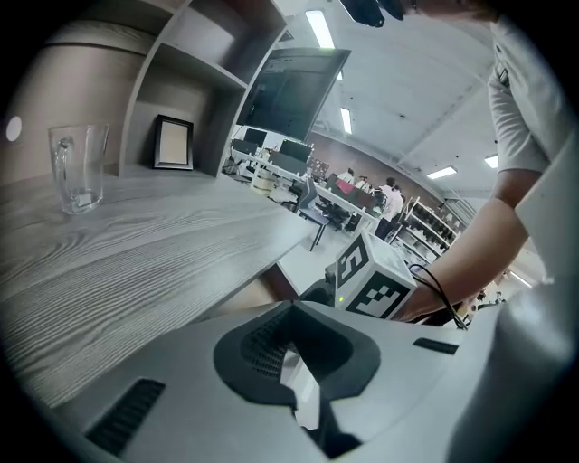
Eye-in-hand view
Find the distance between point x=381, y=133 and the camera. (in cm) 268.7 centimetres
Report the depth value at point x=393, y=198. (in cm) 213.6 centimetres
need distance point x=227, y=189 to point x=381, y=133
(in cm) 433.3 centimetres
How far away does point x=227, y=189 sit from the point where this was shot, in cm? 31.2 centimetres
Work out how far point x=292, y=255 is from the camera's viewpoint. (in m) 1.647 metres
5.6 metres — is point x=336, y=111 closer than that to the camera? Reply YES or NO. YES
